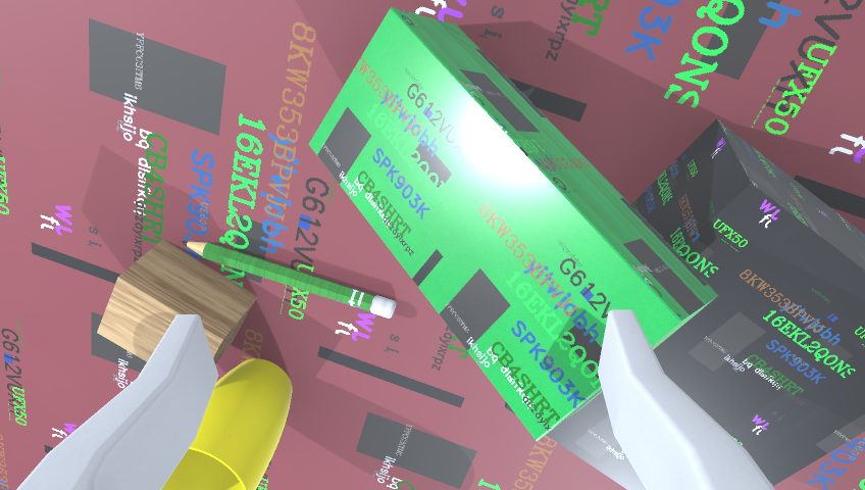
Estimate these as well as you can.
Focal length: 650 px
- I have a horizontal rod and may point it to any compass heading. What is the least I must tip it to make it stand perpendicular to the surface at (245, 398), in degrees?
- About 5 deg
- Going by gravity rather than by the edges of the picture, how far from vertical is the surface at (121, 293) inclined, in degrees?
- About 90 deg
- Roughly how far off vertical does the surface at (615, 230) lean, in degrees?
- About 0 deg
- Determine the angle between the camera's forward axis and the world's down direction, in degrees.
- About 31 deg
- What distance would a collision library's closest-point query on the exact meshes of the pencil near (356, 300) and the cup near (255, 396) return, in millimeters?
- About 55 millimetres
